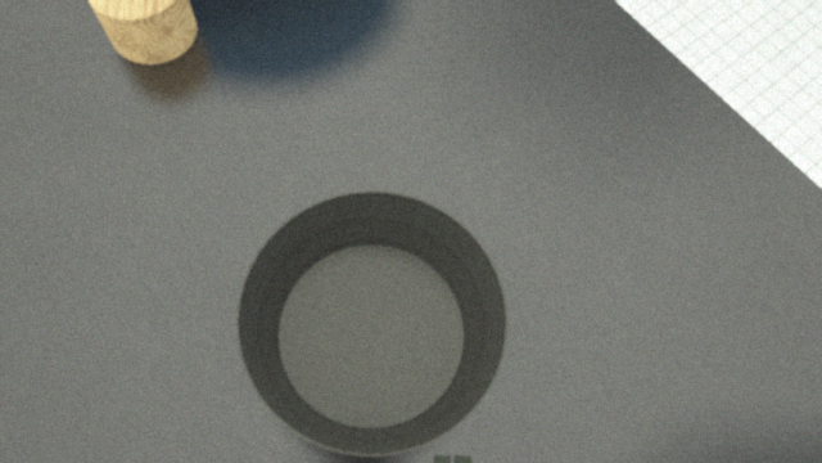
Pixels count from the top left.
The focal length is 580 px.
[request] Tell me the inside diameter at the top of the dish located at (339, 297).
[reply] approx. 124 millimetres
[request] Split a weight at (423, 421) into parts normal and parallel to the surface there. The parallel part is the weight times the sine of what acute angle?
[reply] approx. 68°
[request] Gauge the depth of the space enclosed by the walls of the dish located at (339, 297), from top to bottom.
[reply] approx. 39 millimetres
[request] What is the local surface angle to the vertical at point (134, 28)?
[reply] approx. 0°
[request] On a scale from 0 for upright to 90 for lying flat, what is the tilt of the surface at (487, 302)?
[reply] approx. 19°
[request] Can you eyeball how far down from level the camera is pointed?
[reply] approx. 67°
